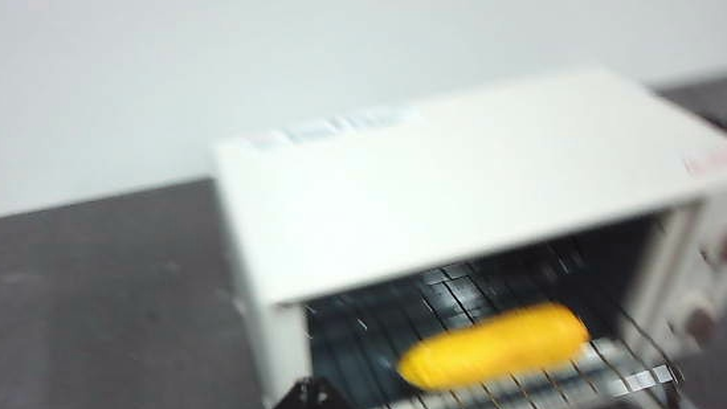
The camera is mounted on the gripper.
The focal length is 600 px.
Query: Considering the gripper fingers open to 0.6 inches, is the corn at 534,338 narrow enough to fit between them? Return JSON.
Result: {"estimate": false}
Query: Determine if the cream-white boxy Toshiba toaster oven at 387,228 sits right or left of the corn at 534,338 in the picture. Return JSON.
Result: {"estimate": "left"}
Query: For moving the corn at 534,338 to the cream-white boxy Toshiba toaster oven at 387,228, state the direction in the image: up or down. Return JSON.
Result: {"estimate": "up"}
